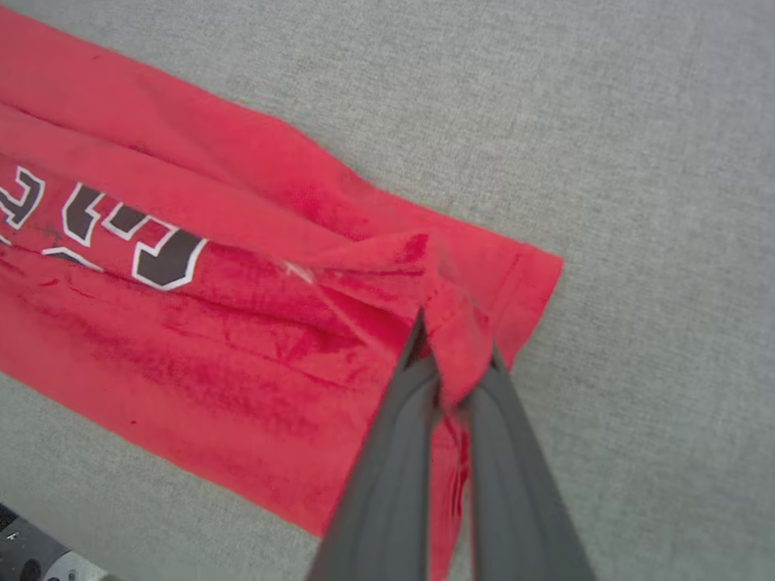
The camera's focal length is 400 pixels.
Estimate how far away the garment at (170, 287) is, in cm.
17.9
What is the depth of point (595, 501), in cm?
15.0
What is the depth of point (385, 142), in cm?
17.9
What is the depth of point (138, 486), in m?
0.17
